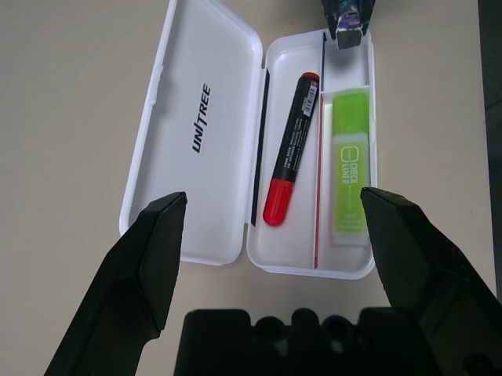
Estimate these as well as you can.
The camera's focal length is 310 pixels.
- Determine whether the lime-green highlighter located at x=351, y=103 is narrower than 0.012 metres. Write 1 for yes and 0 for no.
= 0
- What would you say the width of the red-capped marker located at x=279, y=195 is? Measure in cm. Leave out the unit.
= 1.6
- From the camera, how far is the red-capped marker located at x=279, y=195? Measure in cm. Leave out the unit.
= 22.3
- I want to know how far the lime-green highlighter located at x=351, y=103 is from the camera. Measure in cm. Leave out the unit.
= 22.9
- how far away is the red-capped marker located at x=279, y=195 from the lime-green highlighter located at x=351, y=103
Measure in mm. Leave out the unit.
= 87
